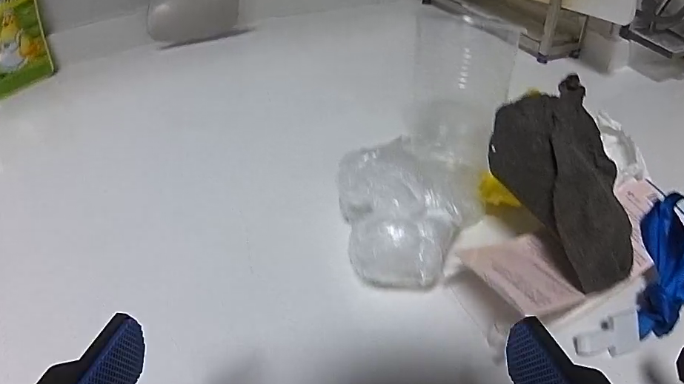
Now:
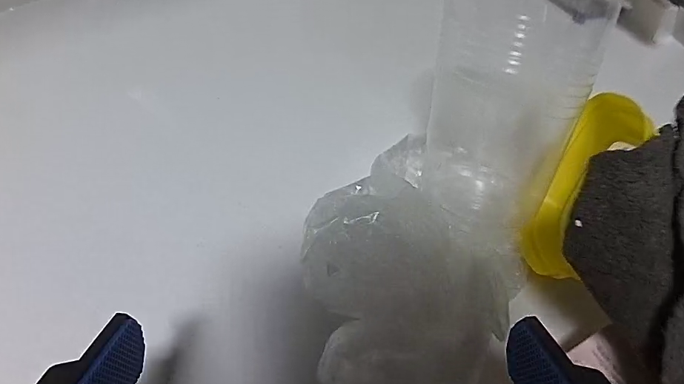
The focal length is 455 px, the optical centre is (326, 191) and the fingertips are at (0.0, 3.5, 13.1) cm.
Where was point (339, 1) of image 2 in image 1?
[352, 57]
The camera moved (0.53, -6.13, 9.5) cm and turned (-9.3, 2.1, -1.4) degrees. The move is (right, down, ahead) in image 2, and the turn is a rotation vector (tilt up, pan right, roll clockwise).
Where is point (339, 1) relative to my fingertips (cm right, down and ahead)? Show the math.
Same point in image 1: (352, 57)
Lens distortion: too large to triangulate
Depth by eye: about 30.8 cm
Right of the camera: about 0.9 cm
Down from the camera: about -13.8 cm
From the fingertips = (right, down, depth) - fingertips = (0.9, -13.8, 30.8) - (0.0, 3.5, 13.1) = (0.9, -17.3, 17.7) cm
Between the fingers? no
